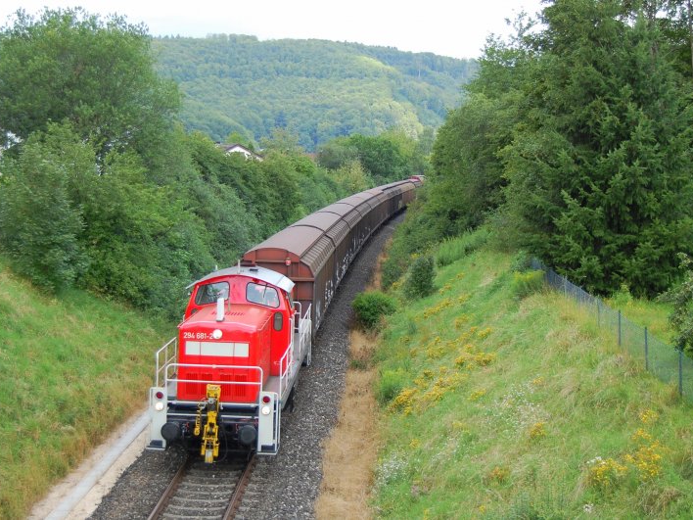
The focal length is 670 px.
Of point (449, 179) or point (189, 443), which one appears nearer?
point (189, 443)

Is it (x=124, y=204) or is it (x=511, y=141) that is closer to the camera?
(x=124, y=204)

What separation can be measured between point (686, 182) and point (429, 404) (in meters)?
8.64

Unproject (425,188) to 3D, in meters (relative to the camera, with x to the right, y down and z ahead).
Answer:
(5.77, -5.23, 49.38)

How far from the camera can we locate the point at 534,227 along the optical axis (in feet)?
59.5

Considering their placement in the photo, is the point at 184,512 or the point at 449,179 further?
the point at 449,179

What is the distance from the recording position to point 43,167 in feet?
64.4

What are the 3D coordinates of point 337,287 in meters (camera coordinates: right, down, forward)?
(-0.38, 1.12, 27.64)

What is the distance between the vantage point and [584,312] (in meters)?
15.0

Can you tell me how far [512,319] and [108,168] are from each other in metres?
14.0

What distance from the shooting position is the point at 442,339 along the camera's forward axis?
1988cm

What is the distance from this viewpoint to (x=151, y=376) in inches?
736

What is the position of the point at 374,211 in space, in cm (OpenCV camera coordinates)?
(179, -313, 4322)

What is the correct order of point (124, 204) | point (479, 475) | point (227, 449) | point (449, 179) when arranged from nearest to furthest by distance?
point (479, 475), point (227, 449), point (124, 204), point (449, 179)

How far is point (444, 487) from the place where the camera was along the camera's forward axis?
11.5 meters

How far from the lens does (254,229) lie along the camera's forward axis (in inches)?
1599

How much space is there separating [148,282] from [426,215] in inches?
907

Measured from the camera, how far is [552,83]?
19149mm

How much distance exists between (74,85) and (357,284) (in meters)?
14.7

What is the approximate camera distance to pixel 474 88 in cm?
4804

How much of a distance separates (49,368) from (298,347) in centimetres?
580

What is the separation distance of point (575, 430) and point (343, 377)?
887 centimetres

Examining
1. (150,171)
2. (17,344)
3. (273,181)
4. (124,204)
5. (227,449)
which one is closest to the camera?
(227,449)
